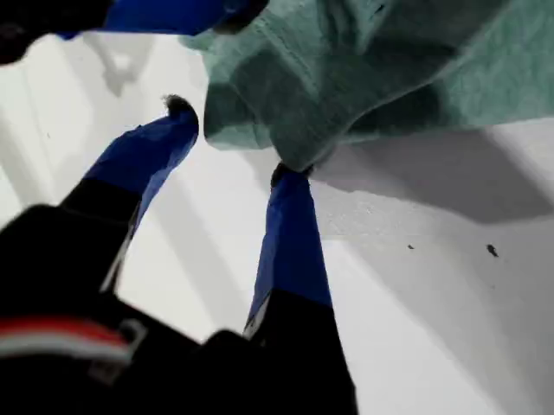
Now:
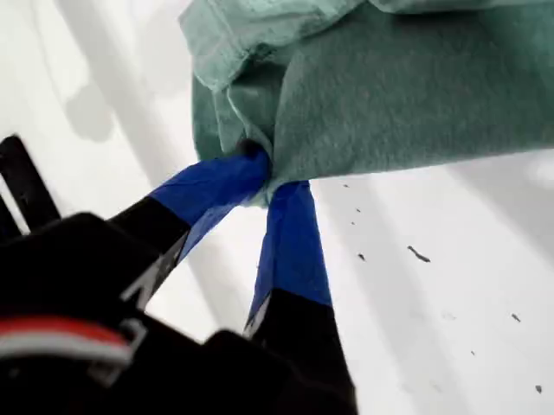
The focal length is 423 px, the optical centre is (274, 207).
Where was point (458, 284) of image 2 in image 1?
out of view
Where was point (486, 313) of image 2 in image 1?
out of view
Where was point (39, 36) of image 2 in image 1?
out of view
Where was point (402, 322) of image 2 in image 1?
out of view
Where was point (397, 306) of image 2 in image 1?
out of view
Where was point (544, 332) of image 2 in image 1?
out of view
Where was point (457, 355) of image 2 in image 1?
out of view
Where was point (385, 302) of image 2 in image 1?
out of view
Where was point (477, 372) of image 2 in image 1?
out of view
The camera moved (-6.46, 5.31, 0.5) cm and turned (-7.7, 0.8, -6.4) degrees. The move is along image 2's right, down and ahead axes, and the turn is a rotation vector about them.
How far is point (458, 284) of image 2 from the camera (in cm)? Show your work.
Match in image 1: out of view, so can't triangulate
Depth by eye ≈ 22.4 cm
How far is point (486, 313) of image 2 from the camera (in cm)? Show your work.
Match in image 1: out of view, so can't triangulate
Depth by eye ≈ 22.1 cm
